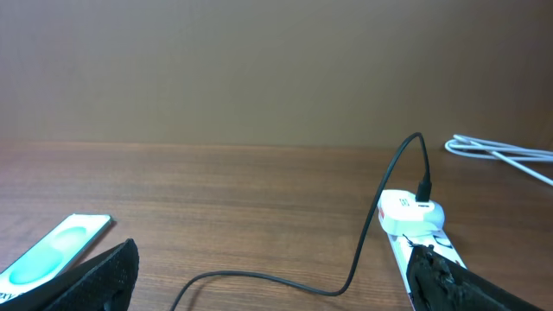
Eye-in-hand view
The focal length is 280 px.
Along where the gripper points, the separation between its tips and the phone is 18.7 cm.
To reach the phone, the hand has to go left.
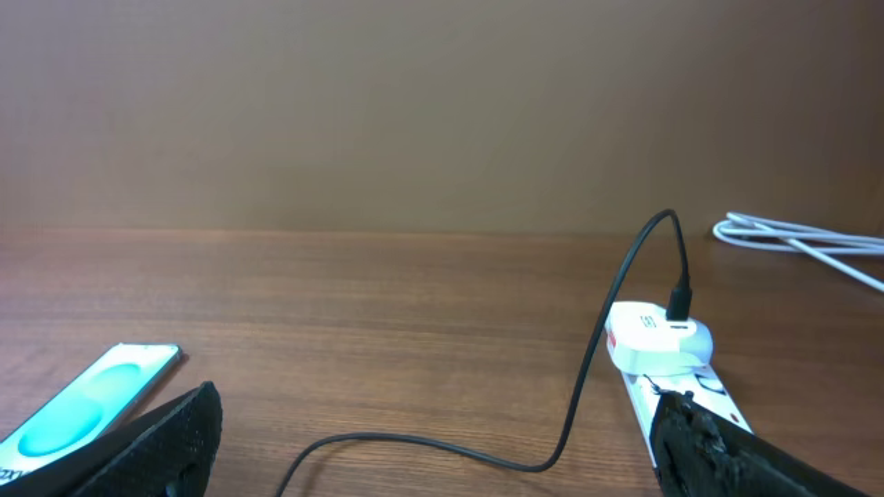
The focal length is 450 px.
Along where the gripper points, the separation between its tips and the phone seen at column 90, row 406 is 18.7 cm.
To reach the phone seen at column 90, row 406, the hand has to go left.
